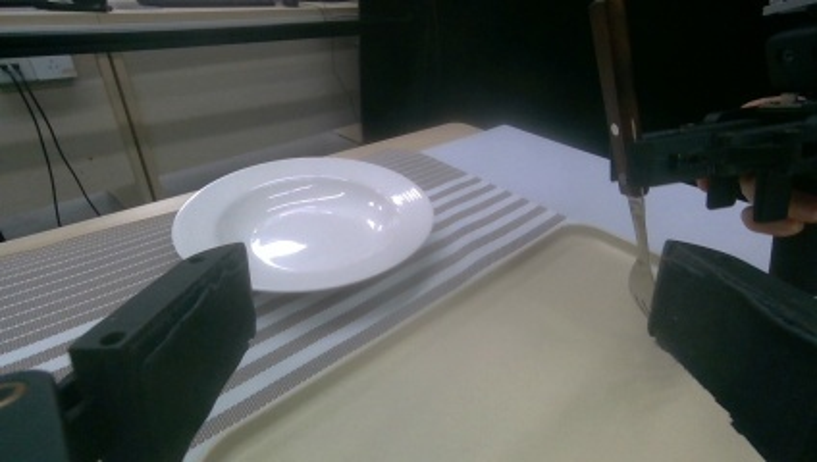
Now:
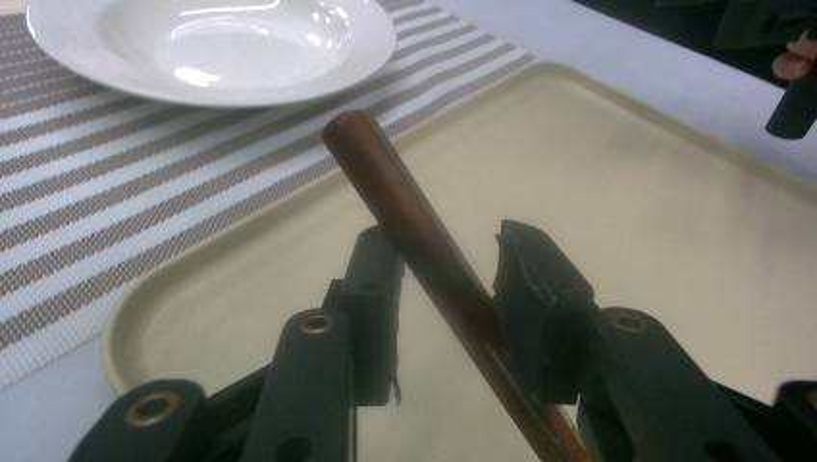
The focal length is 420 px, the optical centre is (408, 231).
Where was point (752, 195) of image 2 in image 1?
hidden
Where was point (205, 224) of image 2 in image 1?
[273, 387]
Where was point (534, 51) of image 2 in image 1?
[563, 210]
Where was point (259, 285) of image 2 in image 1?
[310, 445]
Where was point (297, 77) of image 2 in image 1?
[355, 254]
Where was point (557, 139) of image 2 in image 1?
[584, 297]
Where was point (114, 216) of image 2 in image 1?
hidden
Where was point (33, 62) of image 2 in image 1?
[163, 256]
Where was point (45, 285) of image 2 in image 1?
hidden
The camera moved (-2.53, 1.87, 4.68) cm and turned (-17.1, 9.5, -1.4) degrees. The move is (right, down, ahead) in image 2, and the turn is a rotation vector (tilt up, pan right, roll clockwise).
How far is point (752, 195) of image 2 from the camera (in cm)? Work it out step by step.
In image 1: hidden, so can't triangulate
Estimated depth ~ 29.3 cm
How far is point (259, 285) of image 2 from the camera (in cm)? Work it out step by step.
In image 1: (310, 445)
Lens distortion: small
With the camera's turn undone = (310, 445) rotated by (17.1, -9.5, 1.4) degrees = (243, 308)
Parallax in y = 308 - 285 = 23 px
Pixels from centre = 308 - 231 = 77 px
Depth = (focal length * move down - pixels from centre * move ahead) / parallax = (420 * 1.87 - 77 * 4.68) / 23 = (785.4 - 360.36) / 23 = 425.04 / 23 = 18.5 cm
